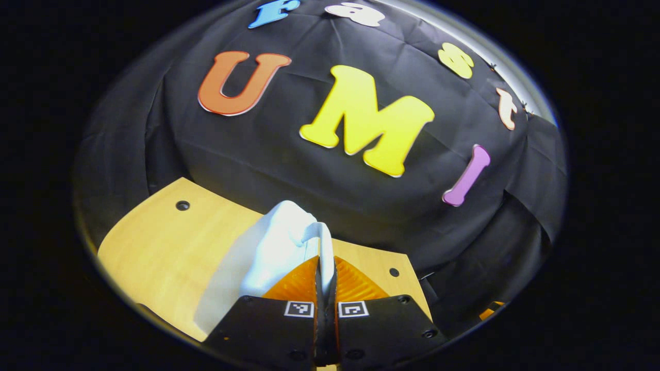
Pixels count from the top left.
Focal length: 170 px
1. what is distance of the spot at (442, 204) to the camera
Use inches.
About 21.4 in from the camera.
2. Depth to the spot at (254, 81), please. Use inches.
Depth: 13.8 in.
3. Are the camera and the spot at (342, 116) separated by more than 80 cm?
No
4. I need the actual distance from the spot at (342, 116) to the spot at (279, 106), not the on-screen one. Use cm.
I get 18.3 cm.
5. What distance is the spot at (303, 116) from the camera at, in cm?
Looks like 41.3 cm.
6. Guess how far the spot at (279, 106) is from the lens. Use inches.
It's about 15.6 in away.
